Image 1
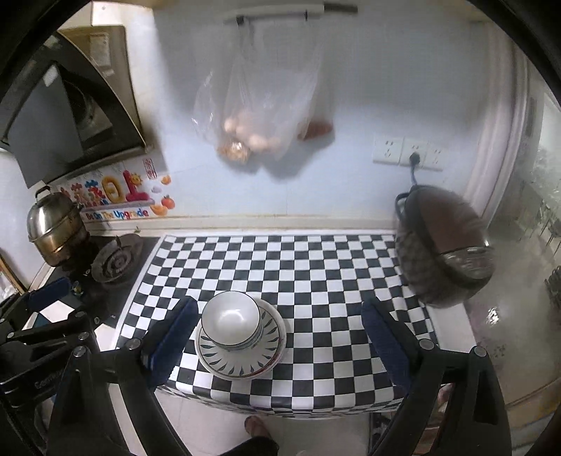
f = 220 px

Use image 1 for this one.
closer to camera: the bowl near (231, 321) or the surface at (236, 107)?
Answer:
bowl near (231, 321)
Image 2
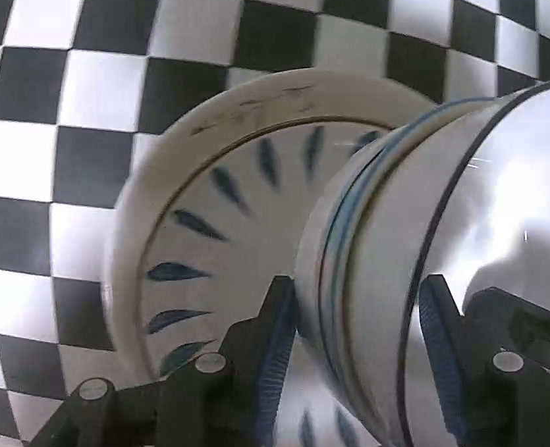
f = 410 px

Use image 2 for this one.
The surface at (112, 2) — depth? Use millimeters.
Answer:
180
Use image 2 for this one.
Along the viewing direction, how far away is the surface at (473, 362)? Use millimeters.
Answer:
72
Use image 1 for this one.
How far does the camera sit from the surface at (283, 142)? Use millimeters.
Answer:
493
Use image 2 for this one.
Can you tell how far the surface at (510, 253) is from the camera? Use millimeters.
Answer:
142
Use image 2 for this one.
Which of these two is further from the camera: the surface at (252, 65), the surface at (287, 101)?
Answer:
surface at (252, 65)
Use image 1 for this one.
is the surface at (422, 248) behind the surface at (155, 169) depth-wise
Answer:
No.
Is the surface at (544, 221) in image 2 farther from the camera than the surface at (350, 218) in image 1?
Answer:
No.
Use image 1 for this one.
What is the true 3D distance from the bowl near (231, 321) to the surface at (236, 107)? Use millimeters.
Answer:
487
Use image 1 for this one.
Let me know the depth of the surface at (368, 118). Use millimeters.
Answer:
491
